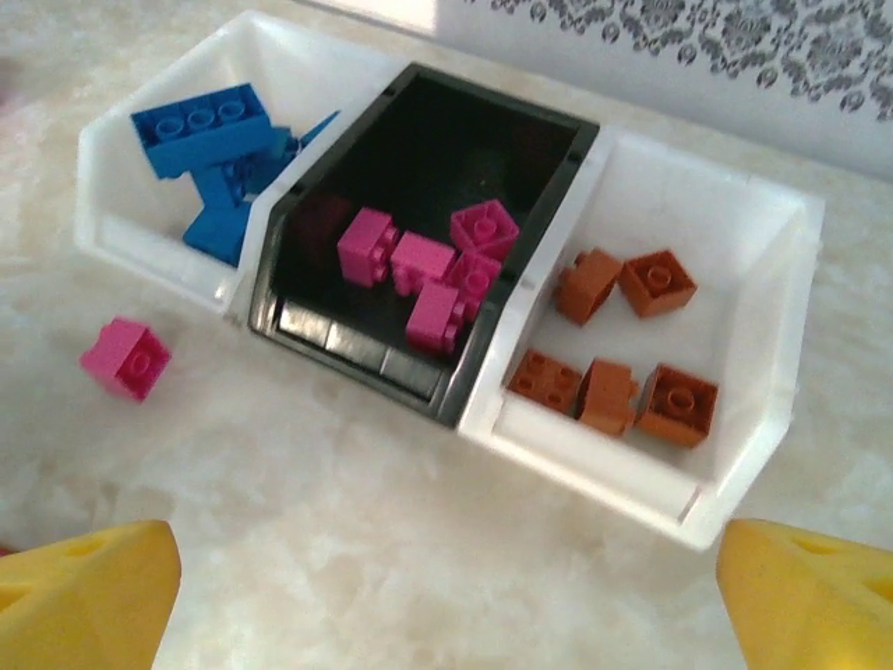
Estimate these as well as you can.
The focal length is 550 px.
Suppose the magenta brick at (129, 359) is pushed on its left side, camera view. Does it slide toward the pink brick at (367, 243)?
Yes
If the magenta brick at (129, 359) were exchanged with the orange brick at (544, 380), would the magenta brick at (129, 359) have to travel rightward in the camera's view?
Yes
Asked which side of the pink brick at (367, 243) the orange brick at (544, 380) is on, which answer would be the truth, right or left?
Right
